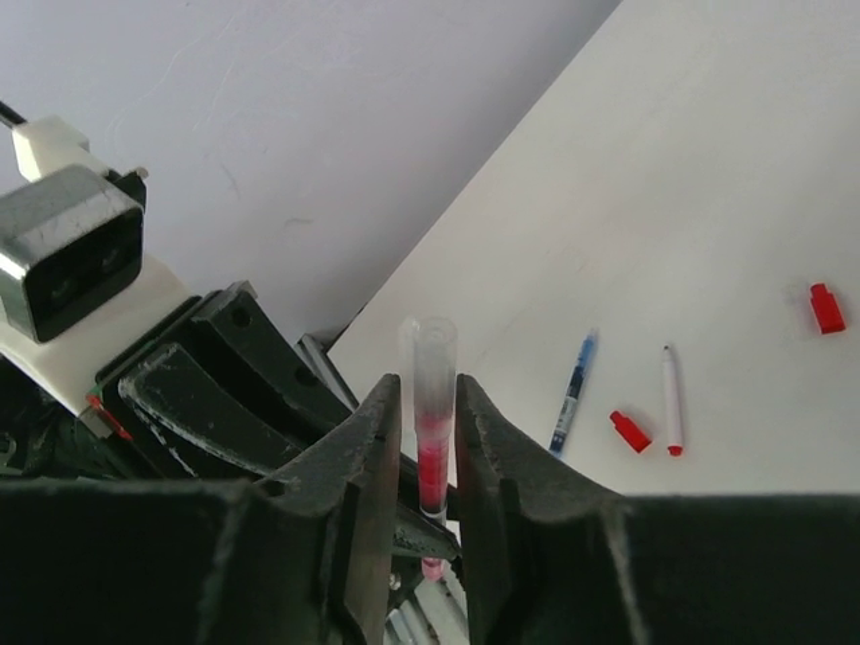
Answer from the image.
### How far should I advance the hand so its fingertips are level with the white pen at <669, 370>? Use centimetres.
13.6 centimetres

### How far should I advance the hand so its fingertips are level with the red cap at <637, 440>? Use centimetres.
9.0 centimetres

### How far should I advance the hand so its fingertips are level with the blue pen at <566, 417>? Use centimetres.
12.6 centimetres

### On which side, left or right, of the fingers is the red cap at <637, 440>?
right

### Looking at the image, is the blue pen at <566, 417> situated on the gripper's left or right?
right

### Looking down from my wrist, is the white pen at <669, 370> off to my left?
no

